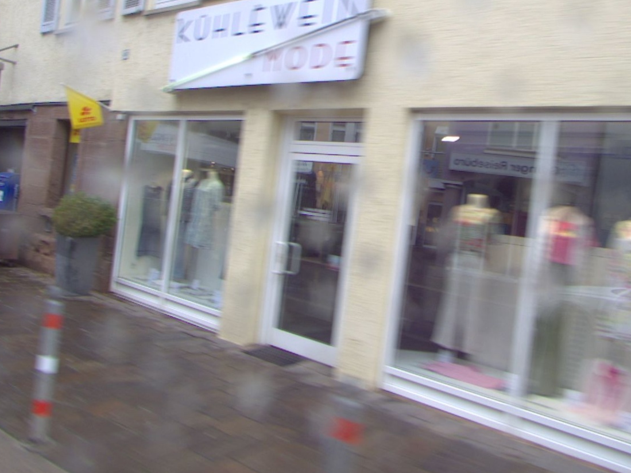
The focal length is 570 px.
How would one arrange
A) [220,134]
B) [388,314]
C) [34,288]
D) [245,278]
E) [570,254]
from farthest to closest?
[220,134] > [34,288] > [245,278] > [388,314] > [570,254]

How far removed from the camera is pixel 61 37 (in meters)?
9.65

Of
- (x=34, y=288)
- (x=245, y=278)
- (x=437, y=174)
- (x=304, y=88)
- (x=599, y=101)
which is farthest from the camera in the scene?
(x=437, y=174)

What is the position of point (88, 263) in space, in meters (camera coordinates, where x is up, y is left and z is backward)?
(-0.34, 2.92, -7.86)

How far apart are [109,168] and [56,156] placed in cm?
184

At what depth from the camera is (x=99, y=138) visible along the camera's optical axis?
28.3 feet

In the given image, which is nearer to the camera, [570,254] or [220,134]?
[570,254]

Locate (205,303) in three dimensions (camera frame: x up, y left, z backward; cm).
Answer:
(-77, 128, -700)

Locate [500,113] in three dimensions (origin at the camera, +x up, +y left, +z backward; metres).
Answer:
(0.94, -1.47, -4.33)

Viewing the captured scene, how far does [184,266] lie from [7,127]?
5.22 metres

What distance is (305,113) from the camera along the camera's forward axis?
585cm

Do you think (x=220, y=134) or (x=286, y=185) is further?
(x=220, y=134)

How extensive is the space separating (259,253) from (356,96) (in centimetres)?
196

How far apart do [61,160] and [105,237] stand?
2165 millimetres

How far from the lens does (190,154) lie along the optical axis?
8.93m

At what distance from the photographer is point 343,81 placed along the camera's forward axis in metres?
5.18

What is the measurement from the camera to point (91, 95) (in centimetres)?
885

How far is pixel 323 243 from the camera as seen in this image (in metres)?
11.1

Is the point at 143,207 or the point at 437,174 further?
the point at 437,174

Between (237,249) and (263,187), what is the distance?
0.72 metres

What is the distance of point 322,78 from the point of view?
17.4 feet

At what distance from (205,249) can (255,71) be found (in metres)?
2.59

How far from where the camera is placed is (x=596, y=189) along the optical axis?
725 centimetres
